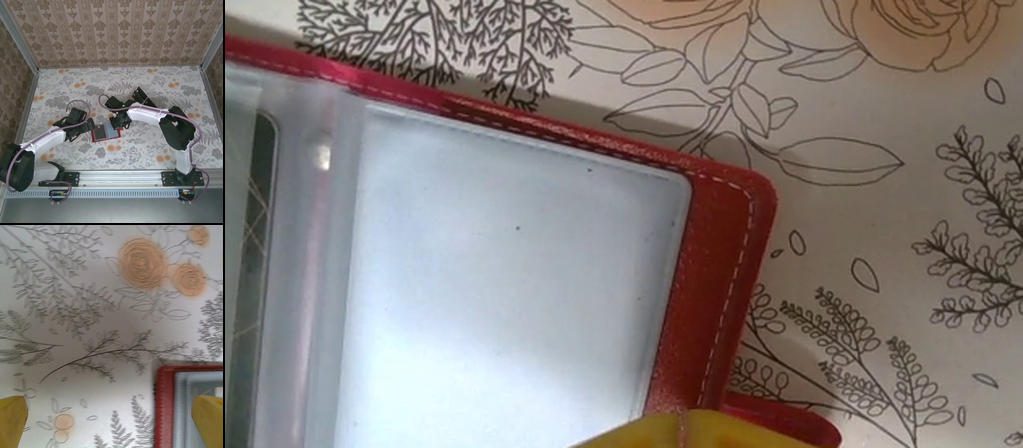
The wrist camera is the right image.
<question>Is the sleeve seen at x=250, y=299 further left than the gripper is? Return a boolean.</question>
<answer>true</answer>
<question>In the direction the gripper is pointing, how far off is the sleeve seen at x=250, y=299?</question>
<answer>31 millimetres</answer>
